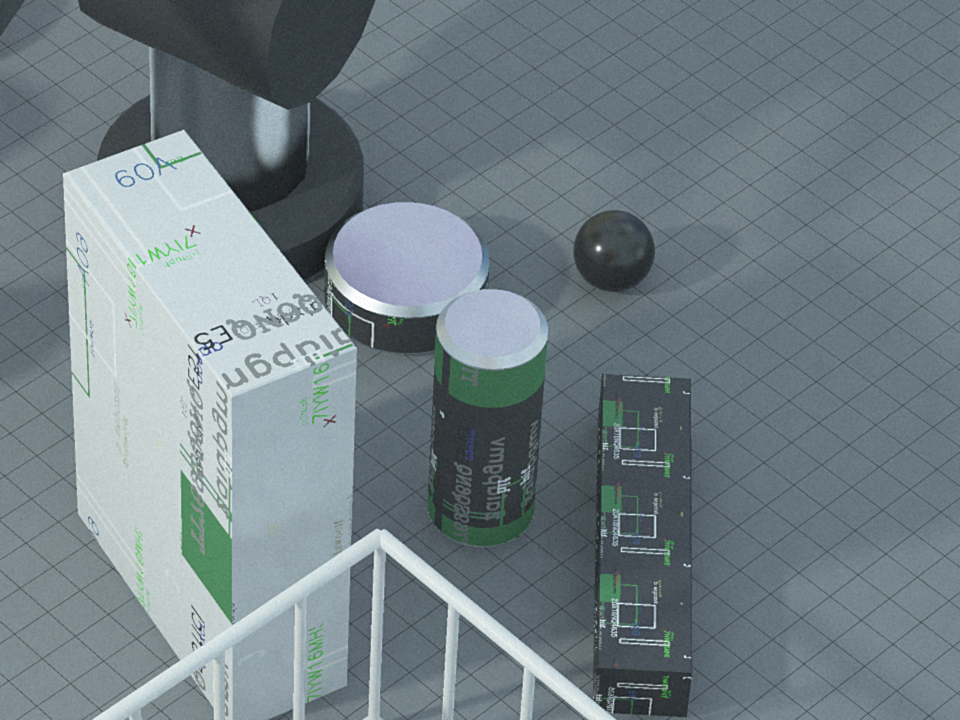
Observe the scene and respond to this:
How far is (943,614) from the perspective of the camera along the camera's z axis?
1941 millimetres

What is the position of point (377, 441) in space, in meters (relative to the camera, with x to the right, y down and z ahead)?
(-0.052, 0.041, 2.005)

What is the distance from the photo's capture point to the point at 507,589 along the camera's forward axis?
6.365ft

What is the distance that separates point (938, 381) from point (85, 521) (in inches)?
17.58

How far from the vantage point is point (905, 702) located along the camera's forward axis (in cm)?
190.1

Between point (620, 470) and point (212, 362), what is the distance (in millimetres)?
303

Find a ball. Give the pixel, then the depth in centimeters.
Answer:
(614, 251), 205.7 centimeters

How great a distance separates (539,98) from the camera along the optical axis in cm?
219.1

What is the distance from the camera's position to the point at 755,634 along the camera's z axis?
1927mm

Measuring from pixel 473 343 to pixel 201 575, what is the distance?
17.0 centimetres

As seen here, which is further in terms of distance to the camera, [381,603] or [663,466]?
[663,466]

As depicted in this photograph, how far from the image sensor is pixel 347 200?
6.820ft

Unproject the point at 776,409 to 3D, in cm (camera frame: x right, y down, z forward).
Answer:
(15.2, 2.5, 203.3)

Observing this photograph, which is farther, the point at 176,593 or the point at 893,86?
the point at 893,86

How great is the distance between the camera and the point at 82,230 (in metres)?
1.801

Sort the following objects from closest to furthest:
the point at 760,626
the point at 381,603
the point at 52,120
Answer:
1. the point at 381,603
2. the point at 760,626
3. the point at 52,120

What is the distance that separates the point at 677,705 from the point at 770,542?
125 millimetres

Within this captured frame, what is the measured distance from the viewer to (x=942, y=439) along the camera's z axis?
2.023 metres
